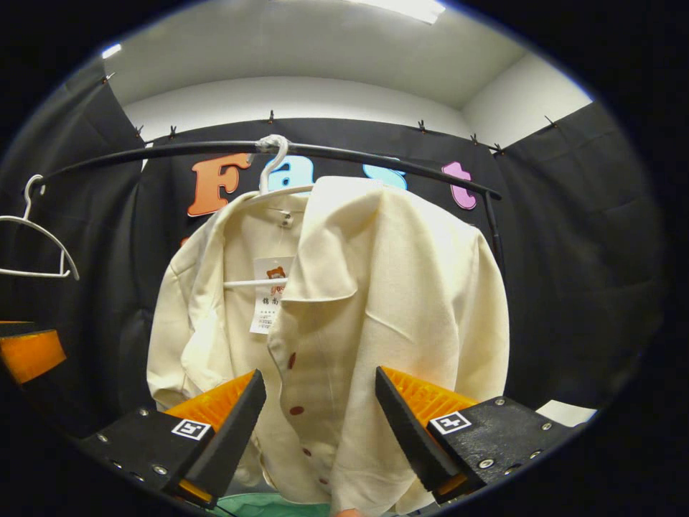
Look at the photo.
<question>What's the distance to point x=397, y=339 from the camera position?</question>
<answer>About 14.8 cm.</answer>
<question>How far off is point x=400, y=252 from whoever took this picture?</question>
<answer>About 16.9 cm.</answer>
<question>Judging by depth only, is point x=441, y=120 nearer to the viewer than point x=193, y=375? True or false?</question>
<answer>False.</answer>
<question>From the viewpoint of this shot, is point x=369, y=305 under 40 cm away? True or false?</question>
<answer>True.</answer>
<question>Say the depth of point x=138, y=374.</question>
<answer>About 53.8 cm.</answer>
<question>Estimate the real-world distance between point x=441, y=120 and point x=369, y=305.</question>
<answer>About 266.3 cm.</answer>
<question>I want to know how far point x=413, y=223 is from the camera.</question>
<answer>About 17.2 cm.</answer>
